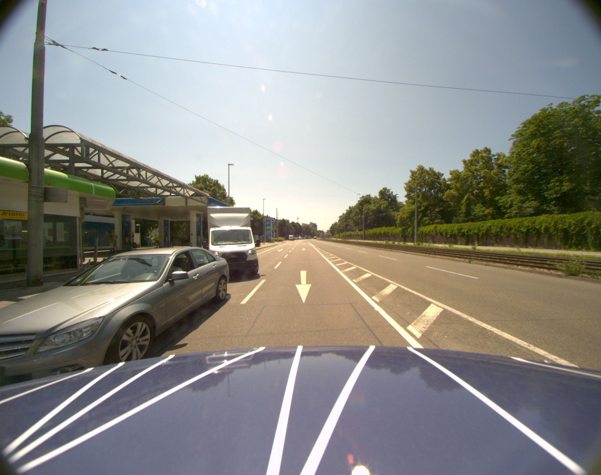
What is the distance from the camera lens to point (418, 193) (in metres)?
42.2

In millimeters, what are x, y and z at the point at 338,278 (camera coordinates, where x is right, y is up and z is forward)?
(1479, -1618, 8297)

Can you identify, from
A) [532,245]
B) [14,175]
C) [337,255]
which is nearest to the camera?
[14,175]

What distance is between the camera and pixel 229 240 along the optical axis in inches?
429

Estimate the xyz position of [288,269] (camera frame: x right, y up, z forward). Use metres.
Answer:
(-0.63, -1.69, 11.36)

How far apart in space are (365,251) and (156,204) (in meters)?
20.8

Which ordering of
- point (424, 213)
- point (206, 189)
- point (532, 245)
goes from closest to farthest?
point (532, 245) → point (424, 213) → point (206, 189)

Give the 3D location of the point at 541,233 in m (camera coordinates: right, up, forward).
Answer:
(21.58, 0.34, 19.07)

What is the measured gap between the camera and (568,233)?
17.0 metres

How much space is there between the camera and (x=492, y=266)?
10828mm

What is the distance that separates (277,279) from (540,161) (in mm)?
28404

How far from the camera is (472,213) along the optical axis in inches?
1168

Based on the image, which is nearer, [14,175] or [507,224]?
[14,175]

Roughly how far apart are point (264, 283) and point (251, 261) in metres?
1.13

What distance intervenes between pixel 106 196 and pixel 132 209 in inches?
630

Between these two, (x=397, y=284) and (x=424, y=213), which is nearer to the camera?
(x=397, y=284)

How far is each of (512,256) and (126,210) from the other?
1409 inches

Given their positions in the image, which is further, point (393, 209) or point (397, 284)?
point (393, 209)

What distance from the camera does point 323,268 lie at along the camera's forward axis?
11307mm

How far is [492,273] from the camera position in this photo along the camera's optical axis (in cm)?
924

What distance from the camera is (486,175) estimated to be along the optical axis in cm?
3218

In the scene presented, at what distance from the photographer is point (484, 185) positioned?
109 feet

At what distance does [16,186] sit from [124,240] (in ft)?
72.5
